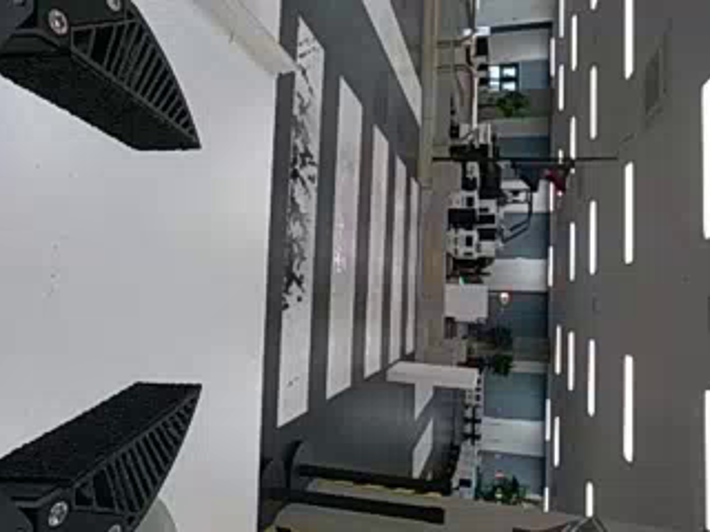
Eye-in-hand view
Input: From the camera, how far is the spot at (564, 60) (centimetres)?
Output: 1091.6
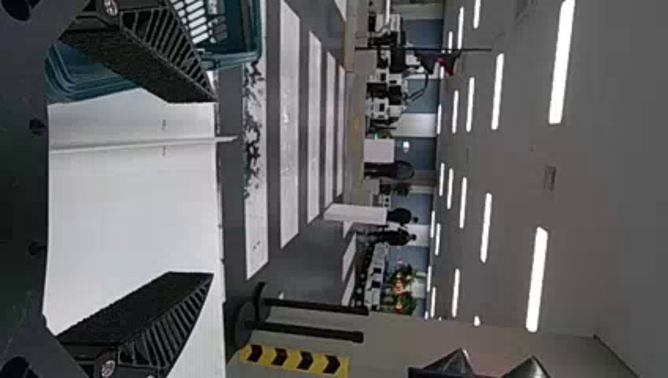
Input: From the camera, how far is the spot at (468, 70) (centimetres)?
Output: 846.3
